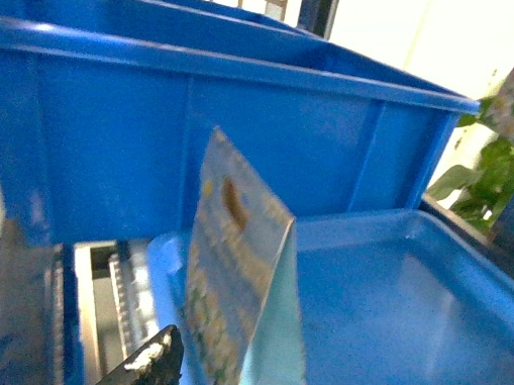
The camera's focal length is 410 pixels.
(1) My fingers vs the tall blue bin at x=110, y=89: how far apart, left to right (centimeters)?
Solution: Maybe 15.8 centimeters left.
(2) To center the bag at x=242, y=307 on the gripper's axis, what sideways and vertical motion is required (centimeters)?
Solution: Aligning the claw with the bag at x=242, y=307 in gripper coordinates takes 5.1 centimeters left and 7.5 centimeters down.
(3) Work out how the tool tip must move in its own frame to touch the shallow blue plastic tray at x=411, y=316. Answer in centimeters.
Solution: You'd move 8.4 centimeters right, 19.4 centimeters down and 23.6 centimeters forward.
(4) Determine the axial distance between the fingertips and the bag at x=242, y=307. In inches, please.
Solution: 4.1 inches more.
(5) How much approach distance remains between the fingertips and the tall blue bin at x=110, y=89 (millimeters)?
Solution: Around 236 millimeters to go.
